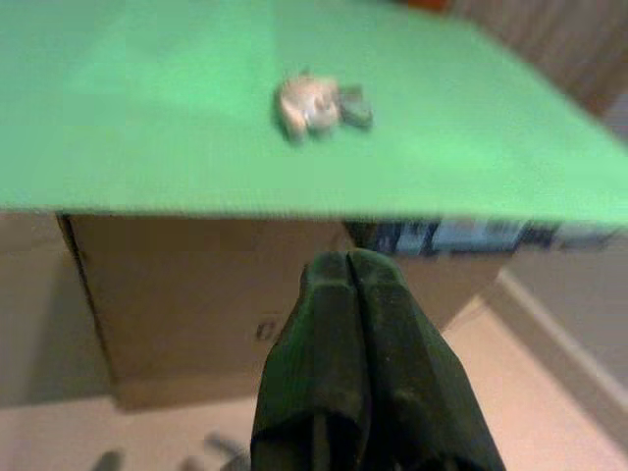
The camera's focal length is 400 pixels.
Depth check: which is nearer the camera, point (263, 114) or point (534, 26)?
point (263, 114)

Tell me how far into the scene point (361, 136) sits, measured from the camera. Use inches.
roughly 11.2 inches

How far is point (338, 94) from where the picture was taken, in inches?
roughly 11.0 inches

What distance separates point (355, 159) from the camera, in inches?
roughly 10.4 inches

the depth at point (571, 365), in inches?
roughly 32.6 inches

how far away is point (303, 166) from the camera in this shot
Use inches.
roughly 9.6 inches

